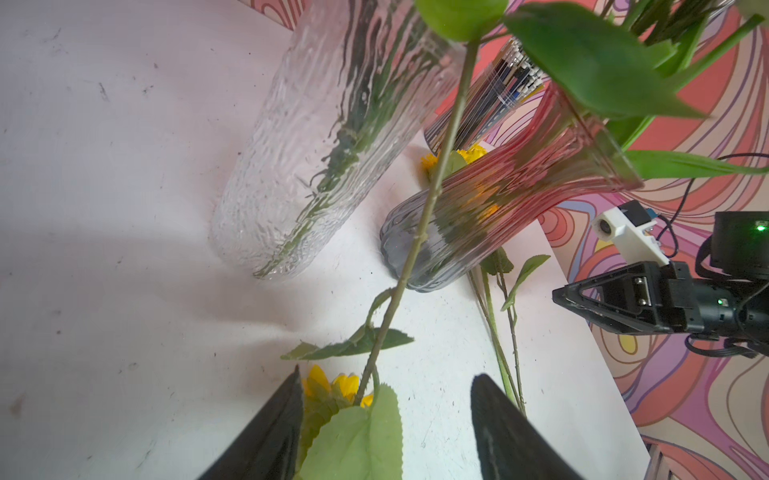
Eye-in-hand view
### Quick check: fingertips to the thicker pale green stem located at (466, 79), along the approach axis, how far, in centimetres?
5.4 centimetres.

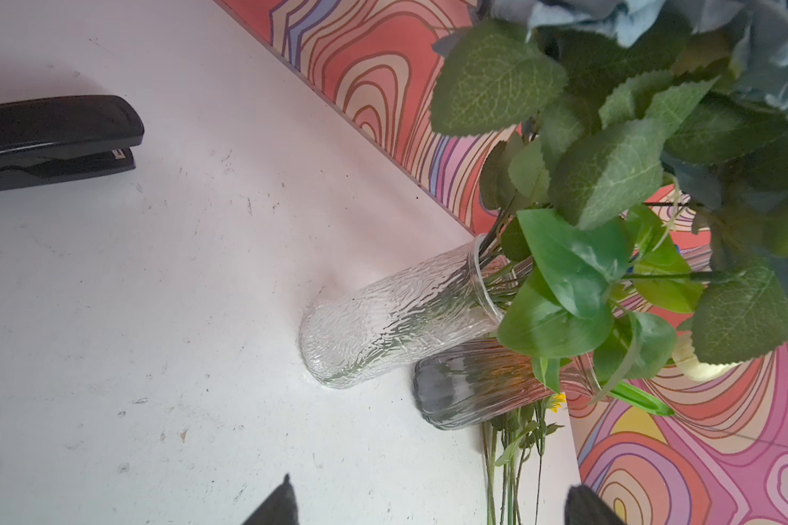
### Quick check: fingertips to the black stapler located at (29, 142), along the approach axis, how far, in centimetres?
15.6 centimetres.

